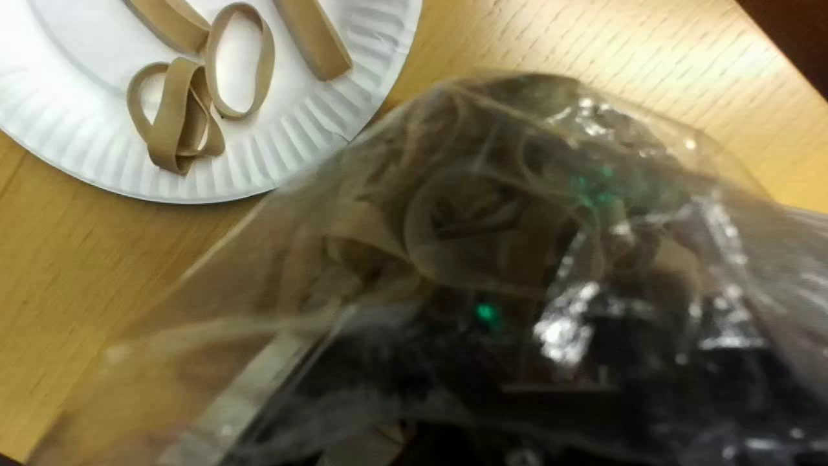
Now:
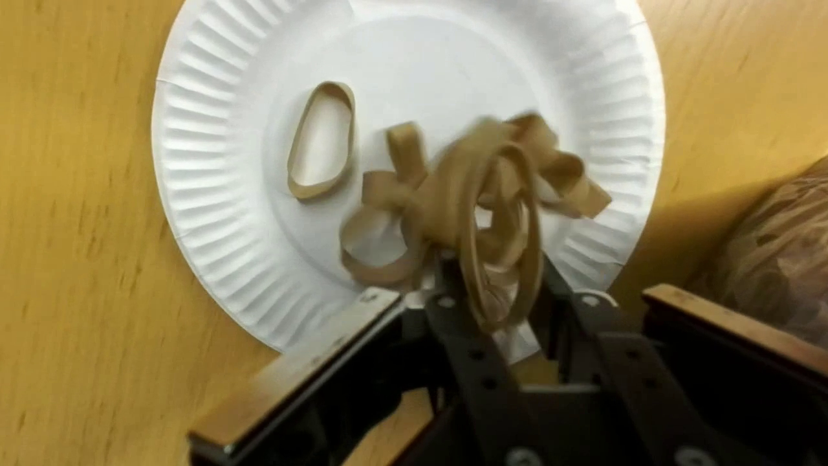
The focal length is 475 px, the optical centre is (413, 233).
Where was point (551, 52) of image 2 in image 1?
out of view
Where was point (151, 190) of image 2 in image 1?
out of view
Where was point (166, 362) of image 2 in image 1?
out of view
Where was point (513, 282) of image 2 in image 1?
moved
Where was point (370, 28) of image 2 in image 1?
out of view
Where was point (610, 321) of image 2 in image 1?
on the gripper
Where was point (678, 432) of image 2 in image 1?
on the gripper
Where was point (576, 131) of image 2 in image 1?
out of view
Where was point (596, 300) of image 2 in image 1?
on the gripper
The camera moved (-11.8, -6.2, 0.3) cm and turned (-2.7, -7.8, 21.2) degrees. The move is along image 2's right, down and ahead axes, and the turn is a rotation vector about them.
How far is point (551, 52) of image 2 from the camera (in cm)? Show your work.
Match in image 1: out of view, so can't triangulate
Depth ≈ 20.4 cm
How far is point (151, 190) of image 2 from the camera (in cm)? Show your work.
Match in image 1: out of view, so can't triangulate
Depth ≈ 22.2 cm
